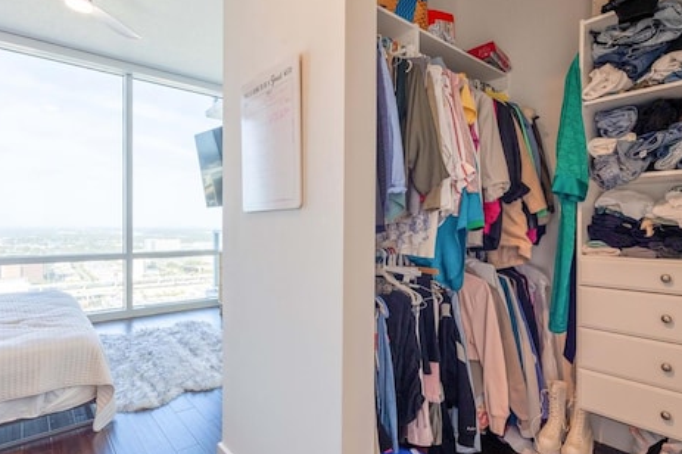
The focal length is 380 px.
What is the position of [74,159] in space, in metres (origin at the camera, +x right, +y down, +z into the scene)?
(-2.82, -0.70, 3.87)

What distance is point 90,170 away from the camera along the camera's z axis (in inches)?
156

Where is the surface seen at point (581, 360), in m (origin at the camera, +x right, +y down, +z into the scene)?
(1.08, 0.61, 1.76)

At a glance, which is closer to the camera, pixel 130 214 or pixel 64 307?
pixel 64 307

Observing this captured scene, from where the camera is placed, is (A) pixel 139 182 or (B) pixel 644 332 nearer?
(B) pixel 644 332

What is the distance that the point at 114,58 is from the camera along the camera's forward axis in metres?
3.98

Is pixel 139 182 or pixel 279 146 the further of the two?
pixel 139 182

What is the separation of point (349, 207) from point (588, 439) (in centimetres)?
169

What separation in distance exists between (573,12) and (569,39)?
0.13m

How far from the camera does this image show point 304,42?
46.1 inches

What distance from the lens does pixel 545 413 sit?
1902 mm

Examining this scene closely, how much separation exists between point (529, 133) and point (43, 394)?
2812 millimetres

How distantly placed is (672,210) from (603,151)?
1.17ft

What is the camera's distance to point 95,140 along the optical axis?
3981 millimetres

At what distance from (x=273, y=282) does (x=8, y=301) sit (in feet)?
7.85

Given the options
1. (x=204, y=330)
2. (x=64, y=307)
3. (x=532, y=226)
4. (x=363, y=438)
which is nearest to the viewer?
(x=363, y=438)

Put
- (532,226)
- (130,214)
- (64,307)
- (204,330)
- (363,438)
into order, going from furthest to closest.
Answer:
(130,214) > (204,330) > (64,307) > (532,226) > (363,438)

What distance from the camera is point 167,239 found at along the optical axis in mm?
4511

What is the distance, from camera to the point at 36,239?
143 inches

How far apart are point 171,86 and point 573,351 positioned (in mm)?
4711

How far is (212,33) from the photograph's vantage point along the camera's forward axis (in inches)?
138

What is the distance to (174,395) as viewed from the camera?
7.50 ft

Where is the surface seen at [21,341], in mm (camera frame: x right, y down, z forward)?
(-1611, 575, 1814)
